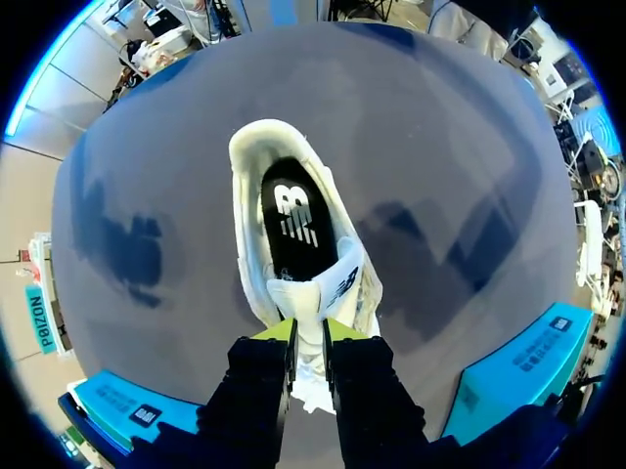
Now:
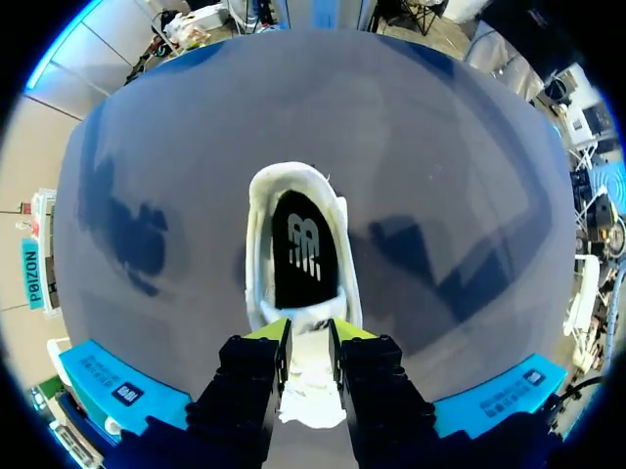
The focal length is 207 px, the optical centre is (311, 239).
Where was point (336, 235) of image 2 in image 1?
[326, 193]
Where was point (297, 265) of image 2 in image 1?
[292, 235]
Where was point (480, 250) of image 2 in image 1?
[475, 204]
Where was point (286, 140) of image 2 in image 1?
hidden
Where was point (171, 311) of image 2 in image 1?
[176, 318]
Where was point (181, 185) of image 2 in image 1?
[170, 190]
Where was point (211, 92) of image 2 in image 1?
[188, 101]
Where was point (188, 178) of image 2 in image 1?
[176, 183]
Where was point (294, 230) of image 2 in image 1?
[283, 201]
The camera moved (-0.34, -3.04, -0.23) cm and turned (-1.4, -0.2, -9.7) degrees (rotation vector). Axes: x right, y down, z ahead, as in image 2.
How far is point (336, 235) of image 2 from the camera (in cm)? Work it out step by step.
In image 1: (326, 193)
Lens distortion: small
Without the rotation = (326, 193) rotated by (1.4, 0.2, 9.7) degrees = (335, 191)
Parallax in y = 191 - 235 = -44 px
Pixels from centre = 191 - 239 = -48 px
Depth = (focal length · move down - pixels from centre · move ahead) / parallax = (207 · (-3.04) - (-48) · (-0.23)) / (-44) = (-629.28 - 11.04) / (-44) = -640.32 / (-44) = 14.6 cm
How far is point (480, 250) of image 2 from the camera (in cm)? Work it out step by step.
In image 1: (475, 204)
Lens distortion: too large to triangulate
Estimated depth ≈ 21.6 cm
